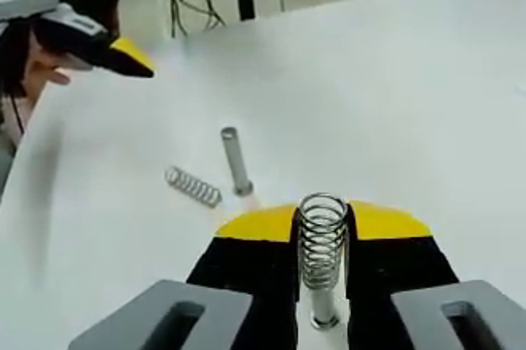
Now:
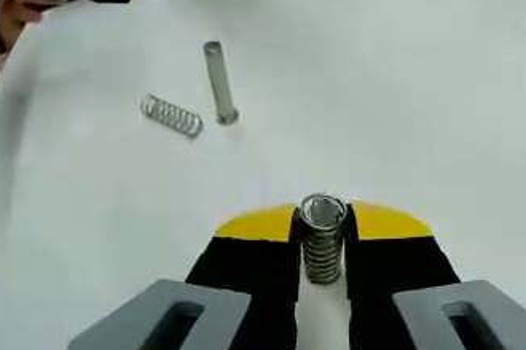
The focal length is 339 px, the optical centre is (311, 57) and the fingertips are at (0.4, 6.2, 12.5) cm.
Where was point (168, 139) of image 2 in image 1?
[190, 208]
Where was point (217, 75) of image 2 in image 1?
[234, 155]
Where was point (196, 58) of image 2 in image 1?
[214, 136]
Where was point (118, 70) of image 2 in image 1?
[142, 138]
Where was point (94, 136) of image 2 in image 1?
[121, 200]
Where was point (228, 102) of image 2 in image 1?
[244, 176]
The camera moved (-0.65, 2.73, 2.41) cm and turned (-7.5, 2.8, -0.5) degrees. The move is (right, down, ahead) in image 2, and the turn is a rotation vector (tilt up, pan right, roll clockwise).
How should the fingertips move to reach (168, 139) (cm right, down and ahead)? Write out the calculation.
In image 1: (190, 208)
Lens distortion: too large to triangulate
Estimated depth ≈ 20.8 cm
Right of the camera ≈ -9.6 cm
Down from the camera ≈ 5.5 cm
From the fingertips = (right, down, depth) - fingertips = (-9.6, 5.5, 20.8) - (0.4, 6.2, 12.5) = (-10.0, -0.7, 8.3) cm
Would the fingertips close on that exact spot? no
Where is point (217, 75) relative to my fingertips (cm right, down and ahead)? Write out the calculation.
In image 1: (234, 155)
Lens distortion: too large to triangulate
Estimated depth ≈ 20.3 cm
Right of the camera ≈ -5.8 cm
Down from the camera ≈ 1.1 cm
From the fingertips = (right, down, depth) - fingertips = (-5.8, 1.1, 20.3) - (0.4, 6.2, 12.5) = (-6.2, -5.1, 7.8) cm
Would the fingertips close on that exact spot? no
